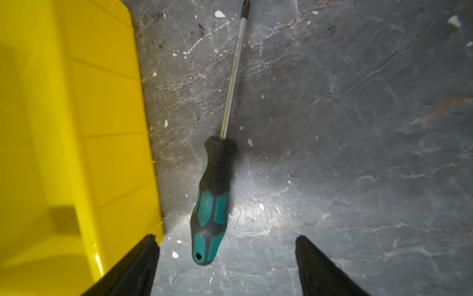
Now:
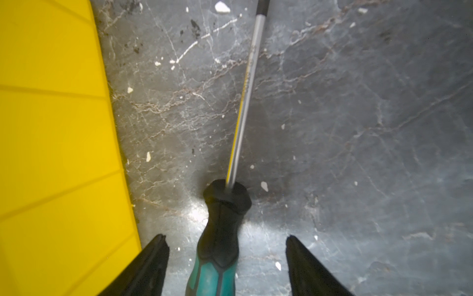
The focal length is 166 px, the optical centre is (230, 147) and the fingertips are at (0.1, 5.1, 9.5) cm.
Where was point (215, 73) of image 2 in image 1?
[214, 59]
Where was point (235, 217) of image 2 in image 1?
[226, 157]
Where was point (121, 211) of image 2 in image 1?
[146, 162]
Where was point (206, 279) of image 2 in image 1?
[205, 202]
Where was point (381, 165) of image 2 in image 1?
[334, 123]
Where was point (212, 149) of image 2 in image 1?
[212, 115]
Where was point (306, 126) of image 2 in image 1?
[279, 95]
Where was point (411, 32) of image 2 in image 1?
[348, 26]
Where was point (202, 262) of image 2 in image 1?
[202, 190]
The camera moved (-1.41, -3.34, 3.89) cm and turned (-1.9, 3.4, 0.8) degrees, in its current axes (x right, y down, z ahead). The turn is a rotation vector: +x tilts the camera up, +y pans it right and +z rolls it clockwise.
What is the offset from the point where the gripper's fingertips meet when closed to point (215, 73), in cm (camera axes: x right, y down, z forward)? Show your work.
Same point in image 1: (214, 59)
Lens distortion: small, but non-square pixels can throw off triangulation
Estimated depth ≈ 10.4 cm
Right of the camera ≈ -0.9 cm
Down from the camera ≈ -4.4 cm
Offset = (right, down, depth) - fingertips = (-0.9, -4.4, 10.4) - (0.1, 5.1, 9.5) = (-1.0, -9.5, 0.9) cm
Between the fingers? no
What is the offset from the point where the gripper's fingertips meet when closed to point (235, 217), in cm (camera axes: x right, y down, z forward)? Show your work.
Same point in image 1: (226, 157)
Lens distortion: small
Without the rotation = (226, 157) rotated by (1.9, -3.4, -0.8) degrees = (216, 152)
Parallax in y = 152 - 217 = -65 px
Pixels from centre = 152 - 147 = 5 px
Depth = (focal length · move down - pixels from centre · move ahead) / parallax = (166 · (-3.34) - 5 · 3.89) / (-65) = (-554.44 - 19.45) / (-65) = -573.89 / (-65) = 8.8 cm
Right of the camera ≈ 0.3 cm
Down from the camera ≈ 3.5 cm
Offset = (right, down, depth) - fingertips = (0.3, 3.5, 8.8) - (0.1, 5.1, 9.5) = (0.2, -1.6, -0.7) cm
Between the fingers? maybe
